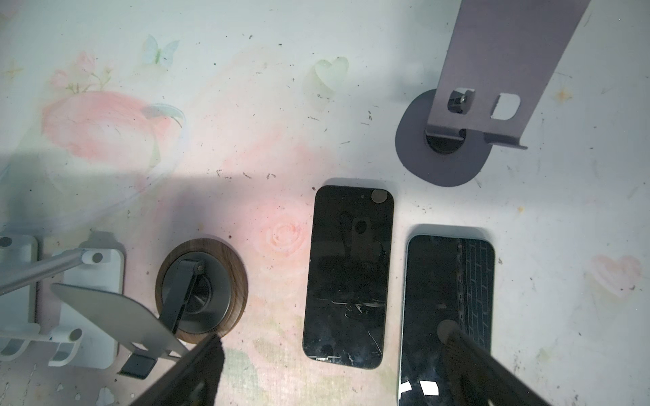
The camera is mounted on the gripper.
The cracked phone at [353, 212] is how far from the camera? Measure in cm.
21.1 cm
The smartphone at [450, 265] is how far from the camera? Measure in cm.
19.8 cm
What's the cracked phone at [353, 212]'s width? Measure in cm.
7.1 cm
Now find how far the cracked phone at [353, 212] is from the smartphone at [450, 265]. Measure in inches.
3.7 in
